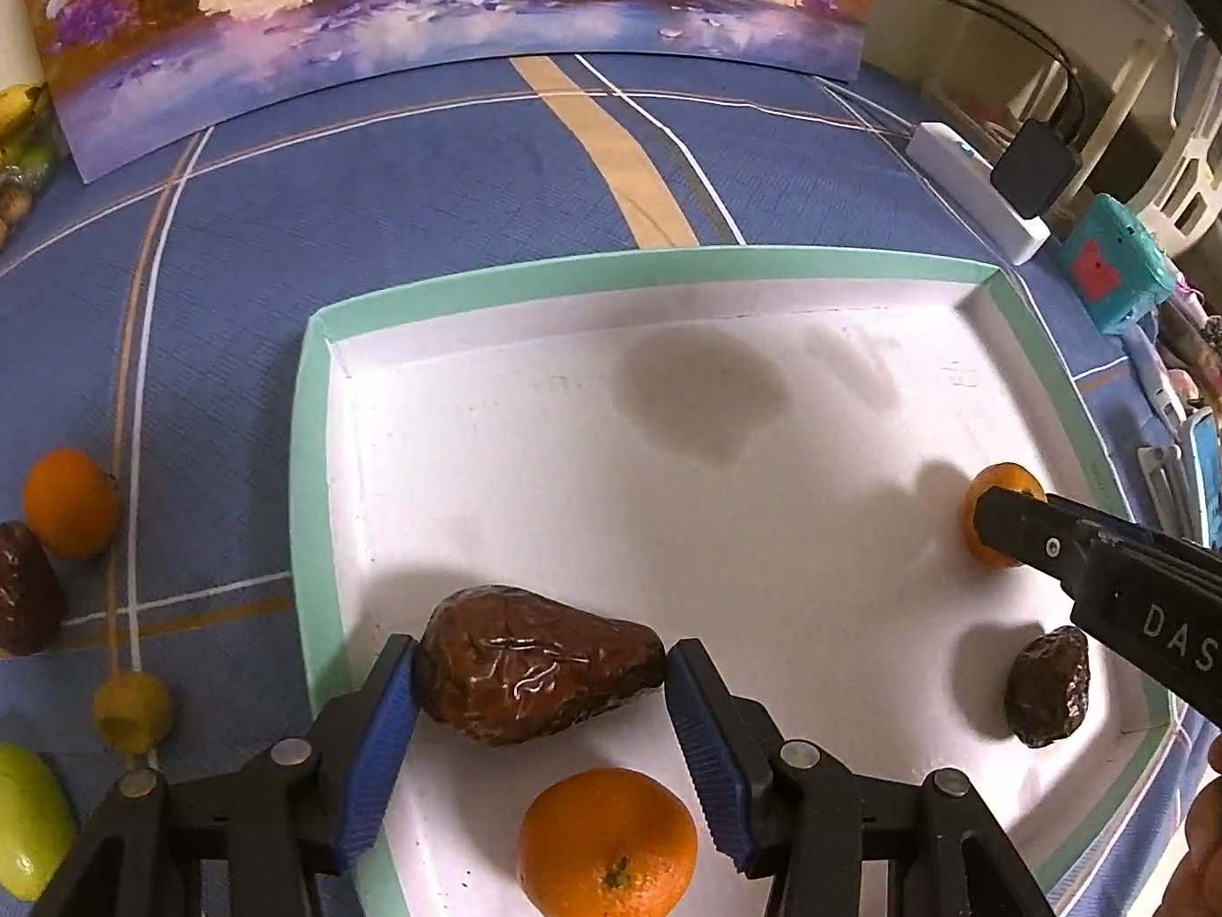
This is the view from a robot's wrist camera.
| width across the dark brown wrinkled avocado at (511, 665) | 3.0 cm |
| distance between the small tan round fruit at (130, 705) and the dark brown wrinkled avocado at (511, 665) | 10.0 cm |
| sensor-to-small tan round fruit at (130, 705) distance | 10.3 cm |
